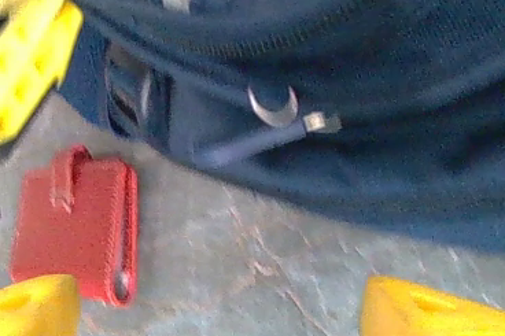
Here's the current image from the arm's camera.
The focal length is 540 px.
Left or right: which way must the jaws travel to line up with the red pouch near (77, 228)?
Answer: left
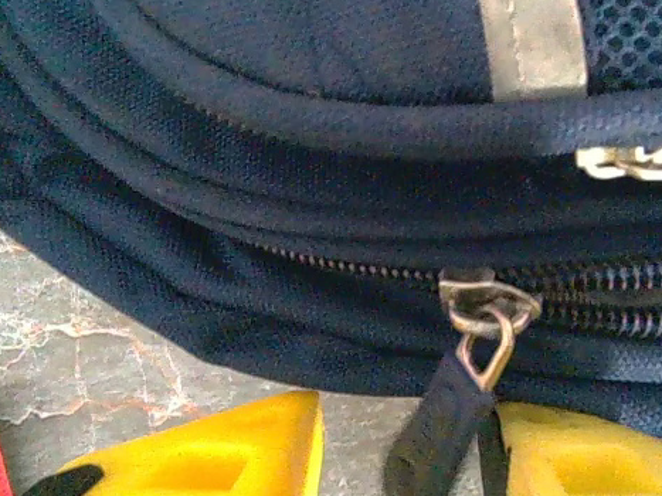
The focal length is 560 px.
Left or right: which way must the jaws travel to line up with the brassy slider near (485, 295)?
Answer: right
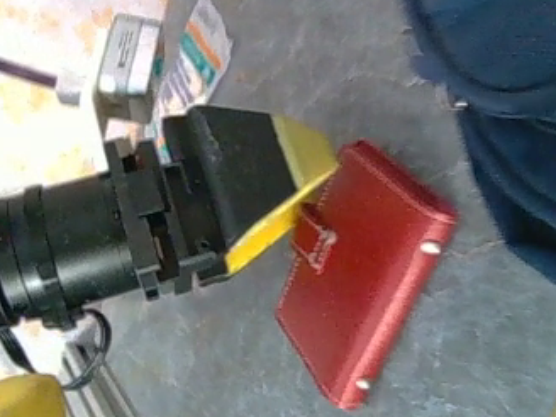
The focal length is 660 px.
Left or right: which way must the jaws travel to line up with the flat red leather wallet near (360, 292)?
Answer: right
